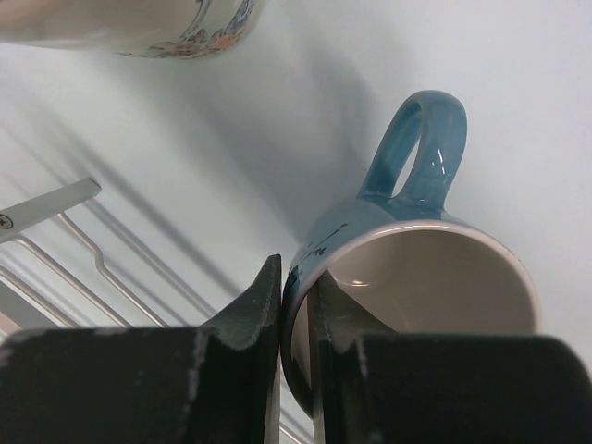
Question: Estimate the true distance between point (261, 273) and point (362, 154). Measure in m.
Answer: ~0.103 m

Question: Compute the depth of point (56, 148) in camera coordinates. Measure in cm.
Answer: About 20.1 cm from the camera.

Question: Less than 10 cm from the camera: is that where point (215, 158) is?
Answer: no

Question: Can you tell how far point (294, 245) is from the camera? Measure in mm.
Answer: The depth is 215 mm.

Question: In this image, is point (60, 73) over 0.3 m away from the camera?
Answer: no

